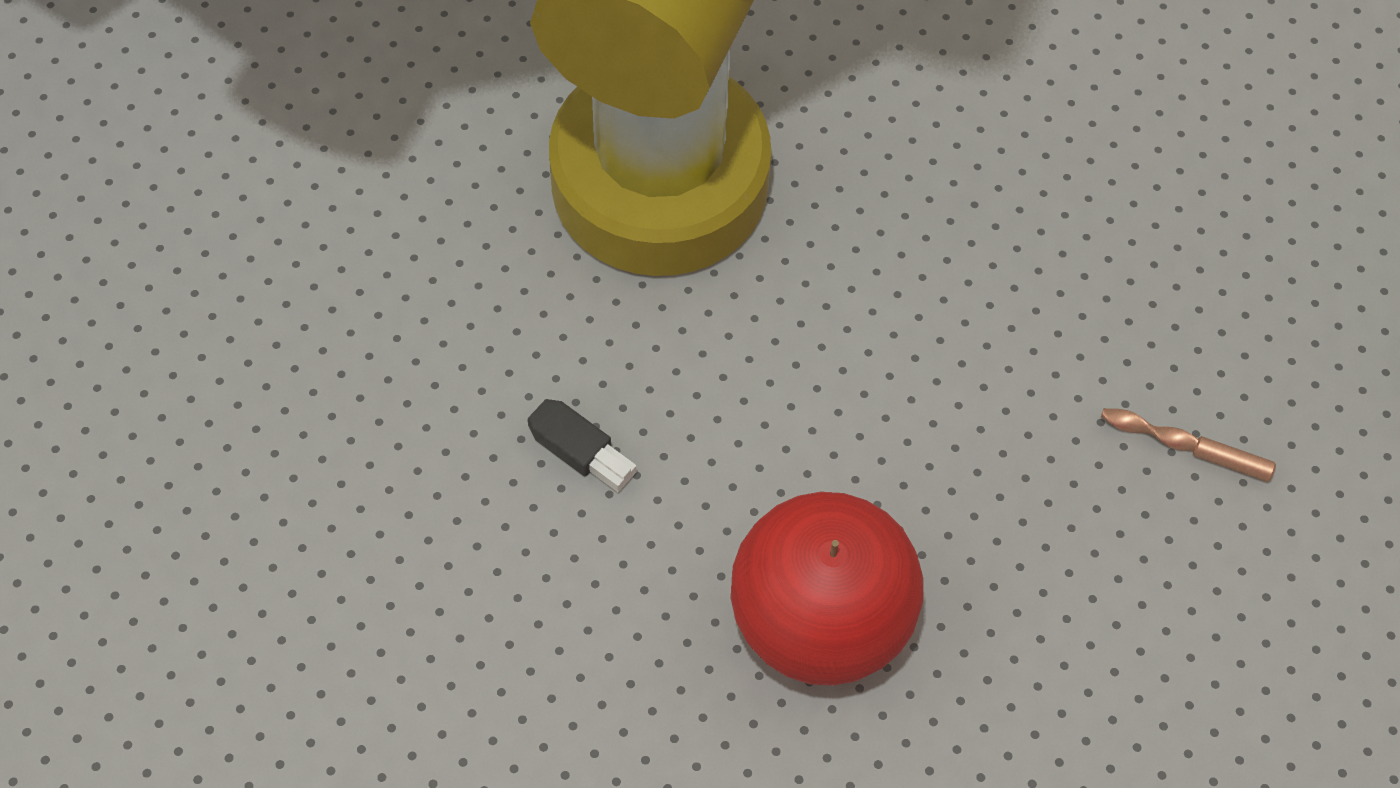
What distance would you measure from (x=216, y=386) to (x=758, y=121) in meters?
0.25

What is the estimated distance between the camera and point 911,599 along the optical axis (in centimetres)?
79.8

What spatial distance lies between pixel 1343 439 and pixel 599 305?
310 mm

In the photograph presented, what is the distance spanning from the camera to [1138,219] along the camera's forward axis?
932 mm

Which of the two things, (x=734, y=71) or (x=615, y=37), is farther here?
(x=734, y=71)

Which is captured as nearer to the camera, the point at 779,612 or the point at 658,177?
the point at 779,612

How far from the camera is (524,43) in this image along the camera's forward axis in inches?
38.10

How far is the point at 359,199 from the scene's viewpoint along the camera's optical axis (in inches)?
36.60

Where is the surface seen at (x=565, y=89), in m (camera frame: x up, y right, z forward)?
(0.134, -0.059, 0.957)

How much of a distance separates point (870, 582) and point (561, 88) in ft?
0.96

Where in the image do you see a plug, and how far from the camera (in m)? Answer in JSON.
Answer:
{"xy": [579, 443], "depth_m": 0.867}

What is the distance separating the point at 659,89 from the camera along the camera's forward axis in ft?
2.62

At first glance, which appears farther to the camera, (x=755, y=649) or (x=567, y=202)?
(x=567, y=202)

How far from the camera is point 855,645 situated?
78.8 centimetres

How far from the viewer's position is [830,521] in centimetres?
79.5

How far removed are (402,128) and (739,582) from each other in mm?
275

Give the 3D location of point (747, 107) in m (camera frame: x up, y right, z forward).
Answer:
(0.120, 0.020, 0.913)

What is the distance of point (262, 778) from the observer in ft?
2.67
